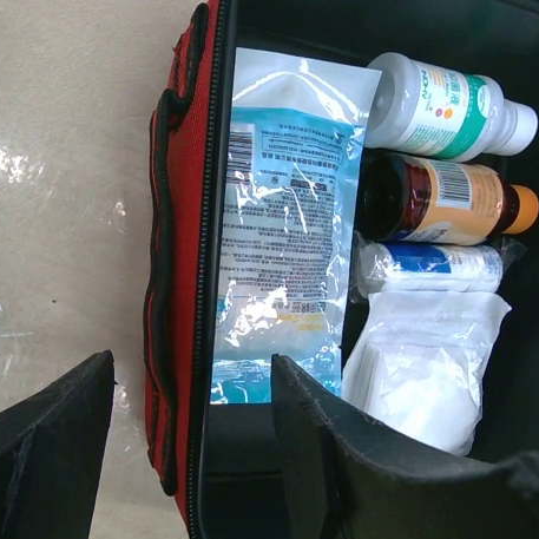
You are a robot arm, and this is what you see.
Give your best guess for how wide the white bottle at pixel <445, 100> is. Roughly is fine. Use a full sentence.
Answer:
The white bottle at pixel <445, 100> is approximately 4 centimetres in width.
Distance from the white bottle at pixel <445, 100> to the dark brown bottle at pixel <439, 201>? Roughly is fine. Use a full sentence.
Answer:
The white bottle at pixel <445, 100> lies at a distance from the dark brown bottle at pixel <439, 201> of about 5 centimetres.
